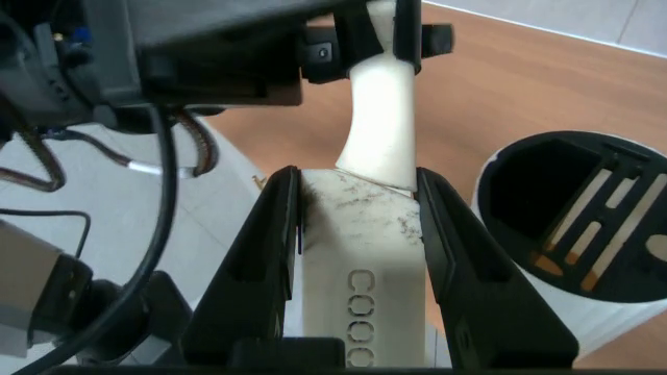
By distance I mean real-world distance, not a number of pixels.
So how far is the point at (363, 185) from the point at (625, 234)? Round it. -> 22 cm
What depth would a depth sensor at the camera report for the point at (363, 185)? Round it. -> 13 cm
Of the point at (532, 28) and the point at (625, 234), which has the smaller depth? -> the point at (625, 234)
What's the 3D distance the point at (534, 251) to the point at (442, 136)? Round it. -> 38 cm
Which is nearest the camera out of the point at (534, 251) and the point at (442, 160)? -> the point at (534, 251)
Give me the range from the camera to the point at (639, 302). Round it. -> 20 cm
